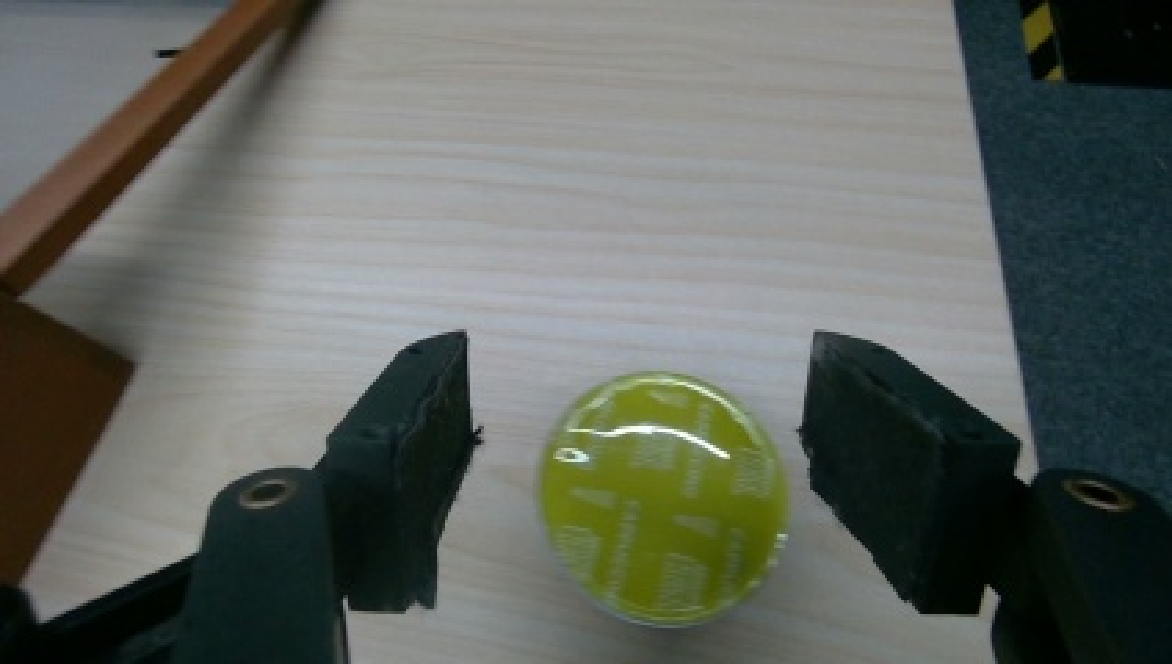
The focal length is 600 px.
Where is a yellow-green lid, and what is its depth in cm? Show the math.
Location: (664, 499)
Edges: (572, 406), (753, 588)
Size in the image = sqrt((753 - 572)**2 + (588 - 406)**2) = 257 px
Physical size ~ 5.3 cm
Depth = focal length * physical size / size in the image = 600 * 5.3 / 257 = 12.4 cm
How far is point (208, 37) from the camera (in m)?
0.225
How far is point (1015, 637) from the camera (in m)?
0.063
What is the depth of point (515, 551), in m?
0.158
